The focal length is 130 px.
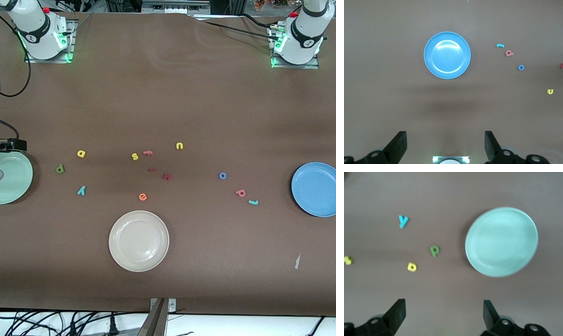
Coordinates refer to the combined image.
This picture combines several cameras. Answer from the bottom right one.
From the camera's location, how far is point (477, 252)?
393mm

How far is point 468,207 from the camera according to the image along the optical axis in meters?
0.350

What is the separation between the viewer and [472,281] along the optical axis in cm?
43.9

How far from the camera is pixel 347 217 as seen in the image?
360 mm

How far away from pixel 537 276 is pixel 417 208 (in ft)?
1.403

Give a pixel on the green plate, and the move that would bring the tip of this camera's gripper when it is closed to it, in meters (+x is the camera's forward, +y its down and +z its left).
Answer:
(501,242), offset (0.219, -0.095, -0.147)

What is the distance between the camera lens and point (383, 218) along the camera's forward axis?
1.184ft

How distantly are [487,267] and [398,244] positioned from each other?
0.914 ft

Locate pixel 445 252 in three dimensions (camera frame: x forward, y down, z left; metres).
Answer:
(0.399, -0.007, 0.027)

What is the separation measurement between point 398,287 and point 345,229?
23.2 cm

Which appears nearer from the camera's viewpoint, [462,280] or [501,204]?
[501,204]

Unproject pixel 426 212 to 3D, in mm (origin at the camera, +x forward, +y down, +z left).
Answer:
(354, -114, 73)

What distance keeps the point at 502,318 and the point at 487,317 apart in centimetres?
2.4

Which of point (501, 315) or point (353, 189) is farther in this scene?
point (501, 315)

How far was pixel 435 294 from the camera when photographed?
45.9cm

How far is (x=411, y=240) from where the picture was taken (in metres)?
0.385

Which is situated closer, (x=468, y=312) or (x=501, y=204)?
(x=501, y=204)

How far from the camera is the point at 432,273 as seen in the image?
1.404 feet
